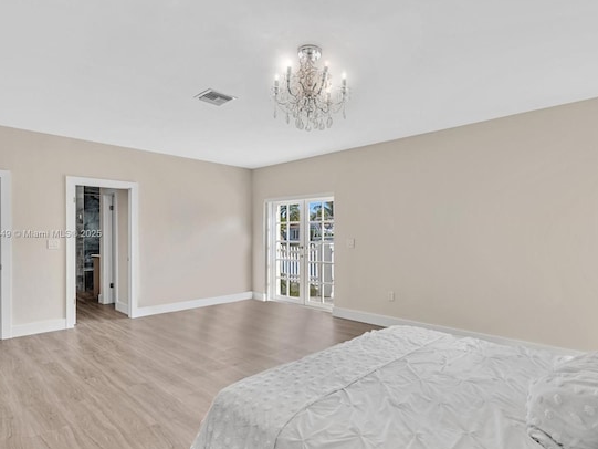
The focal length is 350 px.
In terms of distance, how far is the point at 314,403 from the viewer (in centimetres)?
151

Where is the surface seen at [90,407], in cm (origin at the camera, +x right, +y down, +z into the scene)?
(-160, 140, 269)

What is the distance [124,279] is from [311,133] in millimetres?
3963

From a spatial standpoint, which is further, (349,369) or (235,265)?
(235,265)

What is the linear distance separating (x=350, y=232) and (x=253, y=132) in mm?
2112

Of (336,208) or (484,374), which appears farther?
(336,208)

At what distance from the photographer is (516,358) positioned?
6.44 ft

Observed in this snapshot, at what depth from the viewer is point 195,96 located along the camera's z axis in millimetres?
3439

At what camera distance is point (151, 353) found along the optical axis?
3.88 meters

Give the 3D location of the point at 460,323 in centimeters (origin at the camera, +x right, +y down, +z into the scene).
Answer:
(200, 122, 415)

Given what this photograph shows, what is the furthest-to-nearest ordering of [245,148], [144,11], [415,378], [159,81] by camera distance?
[245,148]
[159,81]
[144,11]
[415,378]

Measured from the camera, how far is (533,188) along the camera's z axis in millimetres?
3666

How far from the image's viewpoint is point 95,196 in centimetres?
812

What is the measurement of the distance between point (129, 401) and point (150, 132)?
327 cm

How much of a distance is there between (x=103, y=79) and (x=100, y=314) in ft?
13.5

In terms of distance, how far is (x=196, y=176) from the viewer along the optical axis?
20.8 ft

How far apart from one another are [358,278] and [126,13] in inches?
167

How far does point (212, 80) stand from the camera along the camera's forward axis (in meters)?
3.09

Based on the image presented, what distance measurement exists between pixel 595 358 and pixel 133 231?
5691mm

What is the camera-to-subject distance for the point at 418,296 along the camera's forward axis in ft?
15.0

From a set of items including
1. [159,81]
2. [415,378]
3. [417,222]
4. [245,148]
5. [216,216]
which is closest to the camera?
[415,378]

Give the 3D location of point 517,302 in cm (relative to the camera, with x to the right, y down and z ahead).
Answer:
(244, 87, 373)

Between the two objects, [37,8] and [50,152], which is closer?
[37,8]
